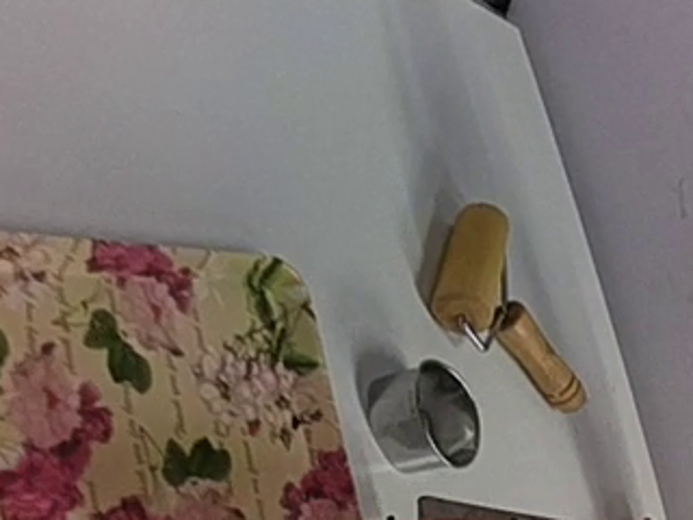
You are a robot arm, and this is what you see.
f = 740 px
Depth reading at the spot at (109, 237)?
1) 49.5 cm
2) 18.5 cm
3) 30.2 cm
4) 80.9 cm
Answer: 3
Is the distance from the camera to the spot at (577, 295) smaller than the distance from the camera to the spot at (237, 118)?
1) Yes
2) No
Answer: 2
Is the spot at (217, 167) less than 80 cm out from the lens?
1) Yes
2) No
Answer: 1
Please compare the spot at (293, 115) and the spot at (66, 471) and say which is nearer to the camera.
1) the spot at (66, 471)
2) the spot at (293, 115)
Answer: 1
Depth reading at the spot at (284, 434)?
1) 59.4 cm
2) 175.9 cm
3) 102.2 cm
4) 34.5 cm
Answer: 4
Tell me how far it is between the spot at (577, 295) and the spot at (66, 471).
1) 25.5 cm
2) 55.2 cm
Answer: 2
